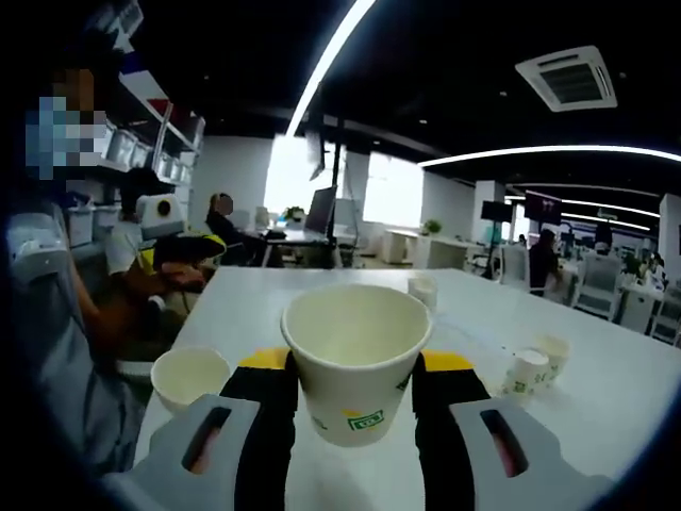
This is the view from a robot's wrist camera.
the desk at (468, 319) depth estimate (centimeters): 50.8
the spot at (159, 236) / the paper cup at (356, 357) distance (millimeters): 317
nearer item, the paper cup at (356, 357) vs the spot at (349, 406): spot at (349, 406)
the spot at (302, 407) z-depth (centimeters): 22.1
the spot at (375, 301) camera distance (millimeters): 128
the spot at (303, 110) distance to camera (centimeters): 300.6
